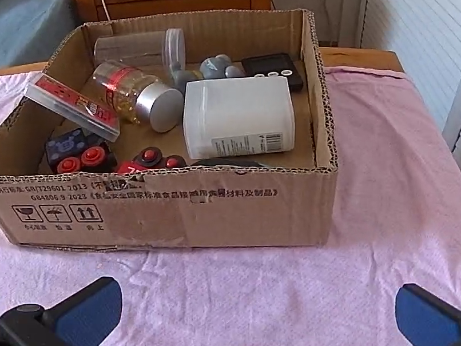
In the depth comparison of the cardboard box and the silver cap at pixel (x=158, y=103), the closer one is the cardboard box.
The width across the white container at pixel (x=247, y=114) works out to 0.083 metres.
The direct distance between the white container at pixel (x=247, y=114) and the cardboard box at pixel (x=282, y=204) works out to 0.088 metres.
